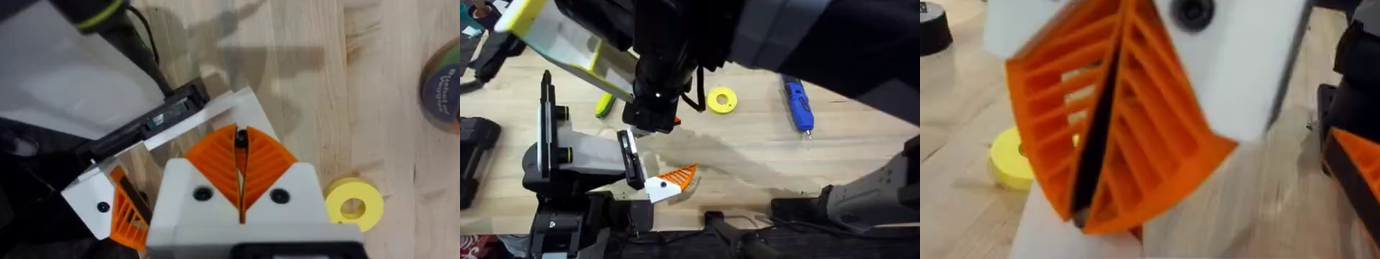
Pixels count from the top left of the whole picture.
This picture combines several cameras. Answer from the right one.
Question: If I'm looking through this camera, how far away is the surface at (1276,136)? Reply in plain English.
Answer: Roughly 0.488 m.

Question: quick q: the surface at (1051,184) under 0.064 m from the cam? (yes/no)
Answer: no

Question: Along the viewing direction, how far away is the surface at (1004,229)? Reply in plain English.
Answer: Somewhere near 0.337 m.

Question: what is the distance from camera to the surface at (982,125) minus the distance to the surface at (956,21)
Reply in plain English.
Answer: Around -0.208 m, I think.

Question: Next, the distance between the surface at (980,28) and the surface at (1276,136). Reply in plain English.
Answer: Close to 0.485 m.

